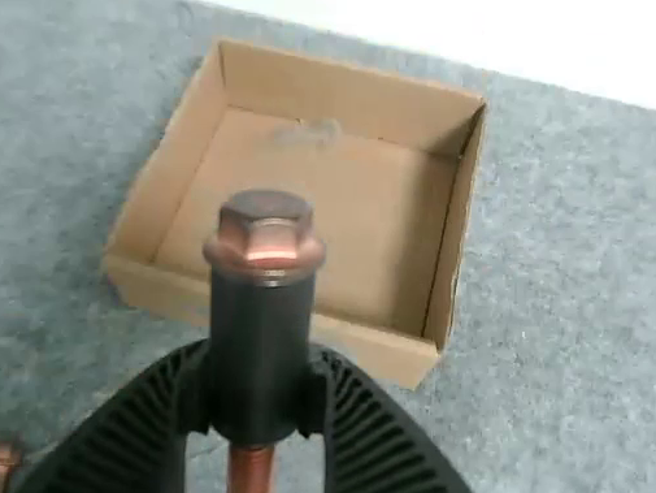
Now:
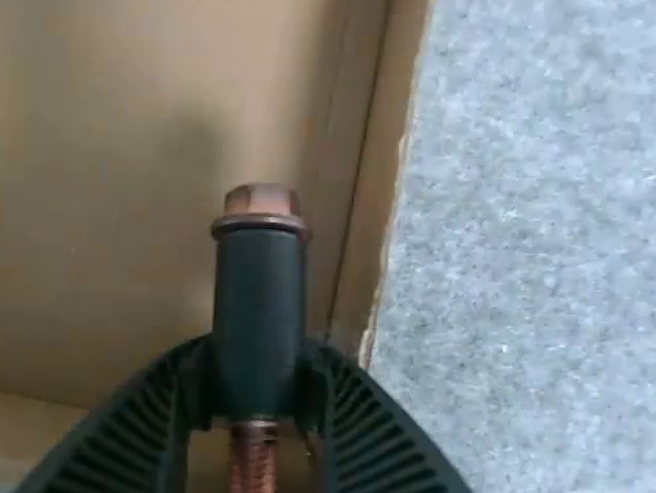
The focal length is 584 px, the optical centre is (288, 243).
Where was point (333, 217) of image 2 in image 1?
[428, 268]
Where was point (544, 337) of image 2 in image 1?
[546, 336]
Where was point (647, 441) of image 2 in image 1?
[611, 396]
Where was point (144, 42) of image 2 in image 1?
[333, 183]
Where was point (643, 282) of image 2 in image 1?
[599, 313]
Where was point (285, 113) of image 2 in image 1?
[402, 218]
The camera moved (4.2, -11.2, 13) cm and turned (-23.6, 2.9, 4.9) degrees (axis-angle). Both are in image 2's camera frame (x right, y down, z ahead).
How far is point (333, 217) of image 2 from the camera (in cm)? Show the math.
Match in image 1: (428, 268)
Lens distortion: small
Corrected for the turn = (428, 268) rotated by (23.6, -2.9, -4.9) degrees = (397, 6)
Shift in y = 6 - 217 = -211 px
Pixels from centre = 6 - 243 = -237 px
Depth = (focal length × move down - pixels from centre × move ahead) / shift = (584 × (-11.2) - (-237) × 13) / (-211) = (-6540.8 - (-3081)) / (-211) = -3459.8 / (-211) = 16.4 cm
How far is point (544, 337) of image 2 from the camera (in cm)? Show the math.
Match in image 1: (546, 336)
Lens distortion: small
Corrected for the turn = (546, 336) rotated by (23.6, -2.9, -4.9) degrees = (514, 70)
Shift in y = 70 - 337 = -267 px
Pixels from centre = 70 - 243 = -173 px
Depth = (focal length × move down - pixels from centre × move ahead) / shift = (584 × (-11.2) - (-173) × 13) / (-267) = (-6540.8 - (-2249)) / (-267) = -4291.8 / (-267) = 16.1 cm
